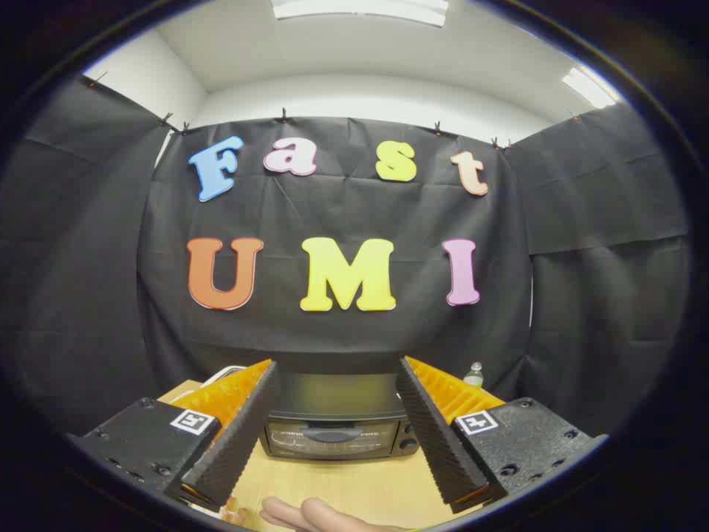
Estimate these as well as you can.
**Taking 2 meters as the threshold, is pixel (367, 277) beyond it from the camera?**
No

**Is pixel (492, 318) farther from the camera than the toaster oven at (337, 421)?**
Yes

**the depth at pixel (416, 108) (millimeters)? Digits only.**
1098

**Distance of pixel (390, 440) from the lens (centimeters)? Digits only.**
32.1

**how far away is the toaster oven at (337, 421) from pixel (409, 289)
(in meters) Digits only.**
0.598

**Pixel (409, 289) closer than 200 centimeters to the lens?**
Yes

